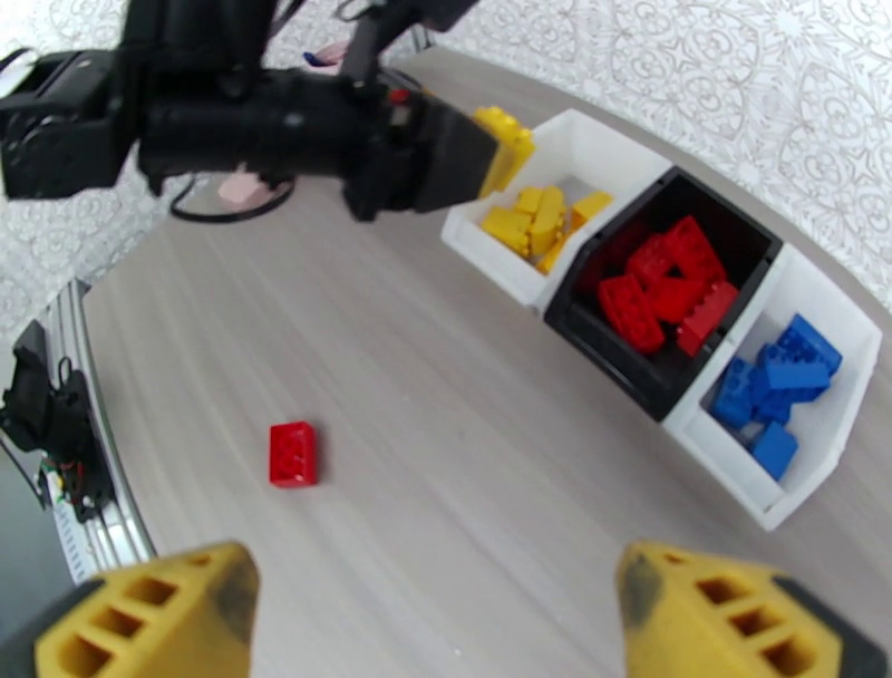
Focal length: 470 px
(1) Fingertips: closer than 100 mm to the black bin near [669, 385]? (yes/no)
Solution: no
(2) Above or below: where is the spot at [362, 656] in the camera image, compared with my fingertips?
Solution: below
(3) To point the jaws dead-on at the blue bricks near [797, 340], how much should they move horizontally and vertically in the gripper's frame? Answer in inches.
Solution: 11.6 in right / 2.0 in down
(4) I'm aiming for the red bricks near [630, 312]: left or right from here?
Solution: right
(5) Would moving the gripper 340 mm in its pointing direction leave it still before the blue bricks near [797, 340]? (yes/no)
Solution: no
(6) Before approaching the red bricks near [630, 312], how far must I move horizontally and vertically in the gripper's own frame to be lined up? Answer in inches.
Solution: 5.8 in right / 2.1 in down
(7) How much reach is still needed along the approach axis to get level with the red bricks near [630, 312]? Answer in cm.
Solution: 26.3 cm
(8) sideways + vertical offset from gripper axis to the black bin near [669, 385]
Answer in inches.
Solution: 6.0 in right / 2.8 in down
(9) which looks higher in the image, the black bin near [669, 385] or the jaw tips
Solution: the black bin near [669, 385]
